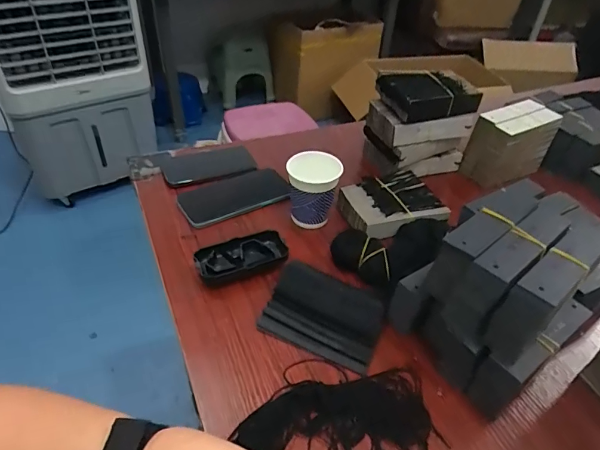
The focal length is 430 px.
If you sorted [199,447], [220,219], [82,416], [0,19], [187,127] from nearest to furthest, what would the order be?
[199,447] → [82,416] → [220,219] → [0,19] → [187,127]

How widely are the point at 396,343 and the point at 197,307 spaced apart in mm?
225

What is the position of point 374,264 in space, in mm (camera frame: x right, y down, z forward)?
(90, 49, 527)

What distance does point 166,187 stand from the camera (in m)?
0.657

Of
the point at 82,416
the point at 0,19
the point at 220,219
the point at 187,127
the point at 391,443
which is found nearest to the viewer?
the point at 82,416

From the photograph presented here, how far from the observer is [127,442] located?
26.8cm

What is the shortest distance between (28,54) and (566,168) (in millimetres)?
1543

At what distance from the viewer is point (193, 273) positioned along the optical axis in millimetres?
516

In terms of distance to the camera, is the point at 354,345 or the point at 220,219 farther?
the point at 220,219

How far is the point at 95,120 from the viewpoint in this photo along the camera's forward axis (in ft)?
5.048

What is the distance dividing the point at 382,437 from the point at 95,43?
1519mm

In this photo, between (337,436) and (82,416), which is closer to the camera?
(82,416)

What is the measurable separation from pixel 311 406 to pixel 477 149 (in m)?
0.499

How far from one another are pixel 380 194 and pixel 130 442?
0.447m

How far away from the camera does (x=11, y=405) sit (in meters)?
0.291

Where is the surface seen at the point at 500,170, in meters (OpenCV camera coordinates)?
(0.318, -0.087, 0.684)

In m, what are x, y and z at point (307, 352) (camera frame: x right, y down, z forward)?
(0.008, 0.134, 0.453)

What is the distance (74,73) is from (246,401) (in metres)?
1.454

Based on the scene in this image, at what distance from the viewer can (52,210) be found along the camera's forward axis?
1663 mm

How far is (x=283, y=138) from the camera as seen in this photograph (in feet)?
2.557

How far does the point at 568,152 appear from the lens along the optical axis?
70.7 centimetres

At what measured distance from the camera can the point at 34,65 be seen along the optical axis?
1401 mm

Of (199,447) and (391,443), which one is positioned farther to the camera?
(391,443)
